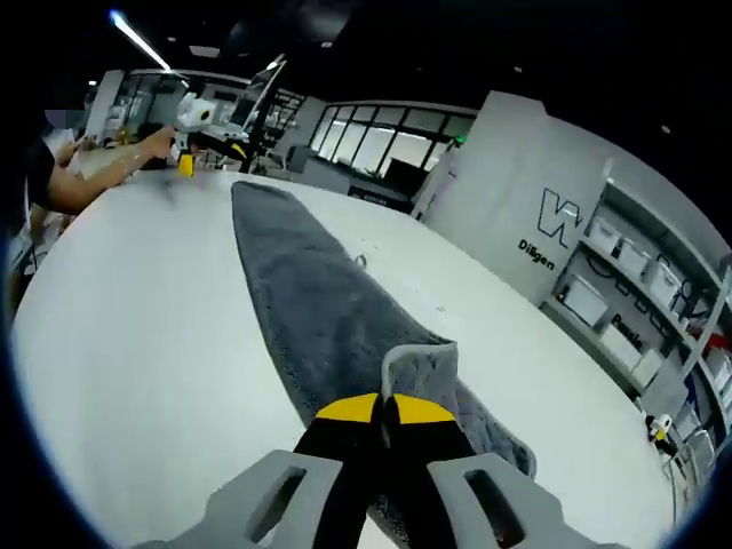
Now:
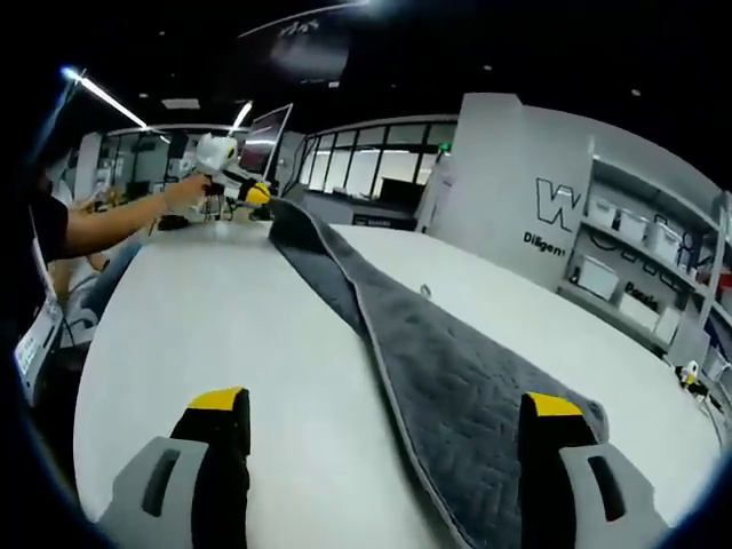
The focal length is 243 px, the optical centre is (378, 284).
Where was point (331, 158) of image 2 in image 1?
[345, 130]
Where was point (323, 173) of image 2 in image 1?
[334, 142]
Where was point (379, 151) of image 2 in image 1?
[394, 132]
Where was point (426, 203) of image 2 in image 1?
[426, 189]
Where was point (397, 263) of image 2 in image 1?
[353, 231]
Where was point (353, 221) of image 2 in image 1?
[349, 192]
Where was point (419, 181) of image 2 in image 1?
[426, 167]
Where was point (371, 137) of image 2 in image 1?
[389, 117]
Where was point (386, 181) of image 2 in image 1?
[394, 161]
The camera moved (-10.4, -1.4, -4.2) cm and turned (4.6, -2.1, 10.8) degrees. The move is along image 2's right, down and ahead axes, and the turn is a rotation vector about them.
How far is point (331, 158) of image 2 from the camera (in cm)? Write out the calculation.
Same point in image 1: (345, 130)
Lens distortion: too large to triangulate
Depth ≈ 537.0 cm
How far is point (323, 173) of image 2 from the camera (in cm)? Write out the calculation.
Same point in image 1: (334, 142)
Lens distortion: too large to triangulate
Depth ≈ 560.8 cm
